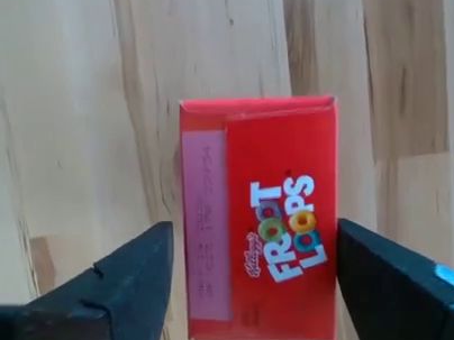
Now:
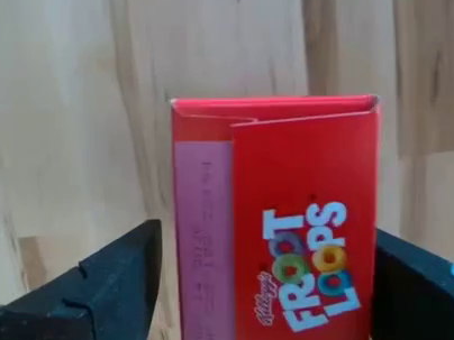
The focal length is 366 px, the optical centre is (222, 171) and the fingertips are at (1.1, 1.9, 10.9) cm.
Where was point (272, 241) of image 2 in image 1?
[258, 208]
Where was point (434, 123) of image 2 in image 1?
[404, 132]
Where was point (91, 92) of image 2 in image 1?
[101, 107]
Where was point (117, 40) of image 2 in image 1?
[124, 62]
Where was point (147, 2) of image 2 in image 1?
[152, 28]
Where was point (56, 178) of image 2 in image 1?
[67, 183]
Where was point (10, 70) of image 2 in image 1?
[28, 86]
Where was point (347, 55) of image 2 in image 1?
[326, 73]
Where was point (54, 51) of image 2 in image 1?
[68, 70]
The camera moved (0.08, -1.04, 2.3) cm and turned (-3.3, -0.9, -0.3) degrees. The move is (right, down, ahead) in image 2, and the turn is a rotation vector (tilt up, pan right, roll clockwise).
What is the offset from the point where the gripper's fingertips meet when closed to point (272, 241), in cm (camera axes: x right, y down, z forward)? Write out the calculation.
In image 1: (258, 208)
Lens distortion: small
With the camera's turn undone = (258, 208) rotated by (3.3, 0.9, 0.3) degrees = (264, 187)
Parallax in y = 187 − 241 = -54 px
Pixels from centre = 187 − 171 = 16 px
Depth = (focal length × move down − pixels from centre × move ahead) / parallax = (366 × (-1.04) − 16 × 2.3) / (-54) = (-380.64 − 36.8) / (-54) = -417.44 / (-54) = 7.7 cm
Right of the camera = (x − centre x) × depth / focal length = (272 − 222) × 7.7 / 366 = 1.1 cm
Down from the camera = (y − centre y) × depth / focal length = (241 − 171) × 7.7 / 366 = 1.5 cm
From the fingertips = (right, down, depth) − fingertips = (1.1, 1.5, 7.7) − (1.1, 1.9, 10.9) = (0.0, -0.4, -3.2) cm
If I closed now, would that point be between the fingertips? maybe
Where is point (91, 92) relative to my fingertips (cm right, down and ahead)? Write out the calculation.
In image 1: (101, 107)
Lens distortion: small
With the camera's turn undone = (101, 107) rotated by (3.3, 0.9, 0.3) degrees = (106, 85)
Parallax in x = 106 − 91 = 15 px
Pixels from centre = 106 − 222 = -116 px
Depth = (focal length × move right − pixels from centre × move ahead) / parallax = (366 × 0.08 − (-116) × 2.3) / 15 = (29.28 − (-266.8)) / 15 = 296.08 / 15 = 19.7 cm
Right of the camera = (x − centre x) × depth / focal length = (91 − 222) × 19.7 / 366 = -7.1 cm
Down from the camera = (y − centre y) × depth / focal length = (92 − 171) × 19.7 / 366 = -4.3 cm
From the fingertips = (right, down, depth) − fingertips = (-7.1, -4.3, 19.7) − (1.1, 1.9, 10.9) = (-8.2, -6.2, 8.8) cm
If I closed now, would that point be between the fingertips? no
